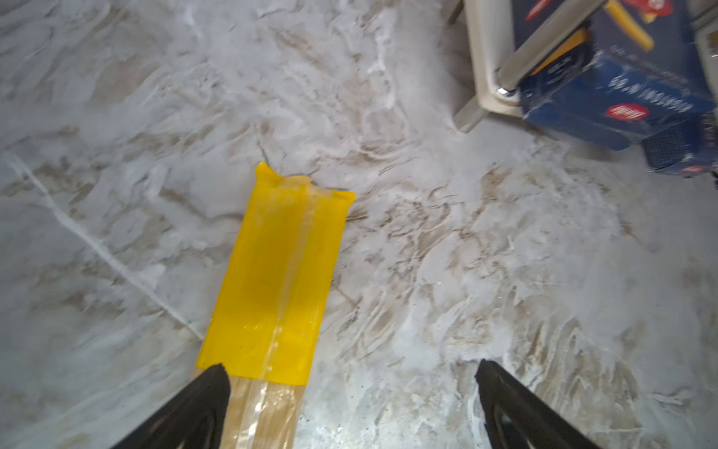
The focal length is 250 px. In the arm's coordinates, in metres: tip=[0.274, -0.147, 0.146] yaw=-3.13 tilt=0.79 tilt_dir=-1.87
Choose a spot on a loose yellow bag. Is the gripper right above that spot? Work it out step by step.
Loose yellow bag: pixel (280, 272)
Going straight down, the gripper lands at: (314, 342)
Offset right in the picture ≈ -0.028 m
Offset up in the picture ≈ 0.050 m
Picture right, in the arm's axes = (cos(yaw), sin(yaw)) = (cos(-3.13), sin(-3.13)) = (-1.000, -0.012)
Picture up, in the arm's axes = (-sin(yaw), cos(yaw)) = (0.012, -1.000)
Move = offset right × picture right + offset up × picture up = -0.028 × (-1.000, -0.012) + 0.050 × (0.012, -1.000) = (0.029, -0.050) m
New position = tip + move = (0.274, -0.147) + (0.029, -0.050) = (0.303, -0.197) m
Distance to move = √(0.029² + (-0.050)²) = 0.058 m
Lined up (within 0.02 m)? 0.058 ≥ 0.02, so no
